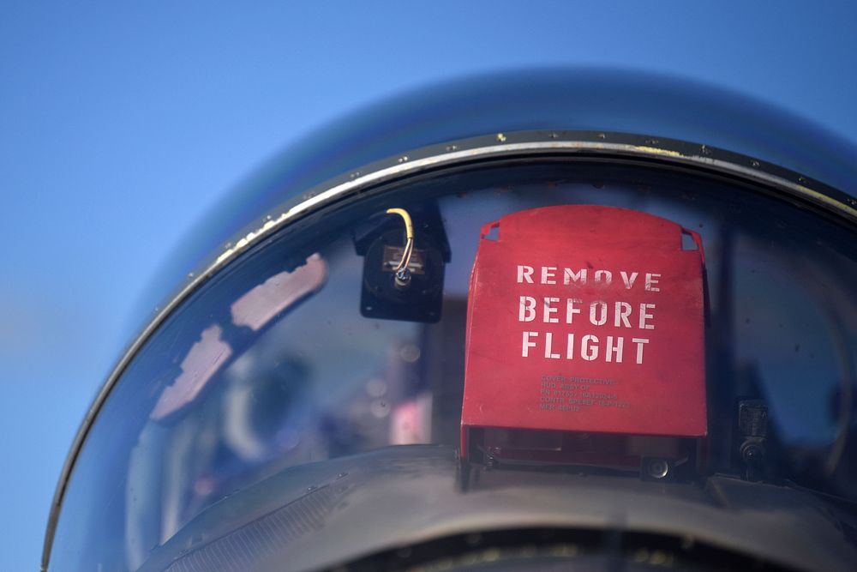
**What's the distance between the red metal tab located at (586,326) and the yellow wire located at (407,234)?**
Approximately 17.1 centimetres.

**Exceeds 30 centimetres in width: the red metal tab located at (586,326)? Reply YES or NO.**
NO.

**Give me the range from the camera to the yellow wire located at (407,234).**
Approximately 105.7 centimetres.

